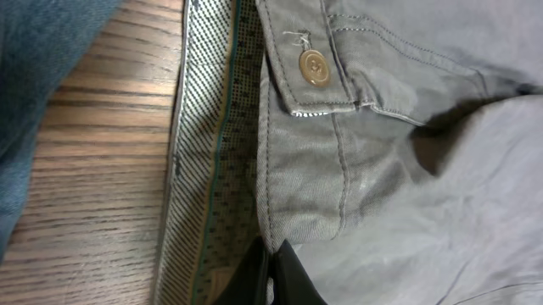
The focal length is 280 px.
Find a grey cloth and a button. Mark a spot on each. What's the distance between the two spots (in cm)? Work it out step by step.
Grey cloth: at (400, 181), depth ~ 19.1 cm
Button: at (314, 66), depth ~ 14.3 cm
Gap across the image ~ 9.4 cm
Depth gap = 19.1 - 14.3 = 4.8 cm
Straight-line distance = sqrt(gap across the image**2 + depth gap**2) = sqrt(9.4**2 + 4.8**2) = 10.6 cm
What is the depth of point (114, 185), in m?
0.12
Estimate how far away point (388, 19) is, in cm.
16.4
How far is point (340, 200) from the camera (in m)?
0.17
